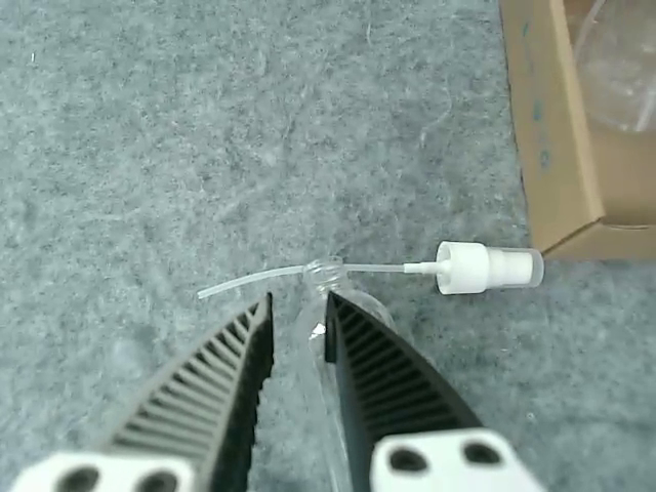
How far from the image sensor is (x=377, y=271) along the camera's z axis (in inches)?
8.93

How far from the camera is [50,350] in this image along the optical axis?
0.223 m

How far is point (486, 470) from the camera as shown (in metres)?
0.072

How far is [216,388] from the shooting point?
9.4 cm

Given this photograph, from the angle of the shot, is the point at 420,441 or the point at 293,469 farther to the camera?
the point at 293,469

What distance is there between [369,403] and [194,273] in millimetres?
157

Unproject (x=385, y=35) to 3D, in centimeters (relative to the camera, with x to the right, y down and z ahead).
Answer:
(3.8, -12.0, 27.0)

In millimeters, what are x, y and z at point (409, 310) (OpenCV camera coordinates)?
(43, 31, 223)

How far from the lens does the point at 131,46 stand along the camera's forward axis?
26.5 centimetres

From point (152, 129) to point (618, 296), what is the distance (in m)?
0.249

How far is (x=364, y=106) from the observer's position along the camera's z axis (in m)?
0.256

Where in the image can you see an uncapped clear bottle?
(325, 273)

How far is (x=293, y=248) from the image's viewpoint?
0.235 meters

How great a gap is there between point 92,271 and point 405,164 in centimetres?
16.7

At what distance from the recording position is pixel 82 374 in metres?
0.221

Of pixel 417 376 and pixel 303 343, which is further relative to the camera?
pixel 303 343

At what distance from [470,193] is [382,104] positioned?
6.8cm

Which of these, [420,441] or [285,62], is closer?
[420,441]
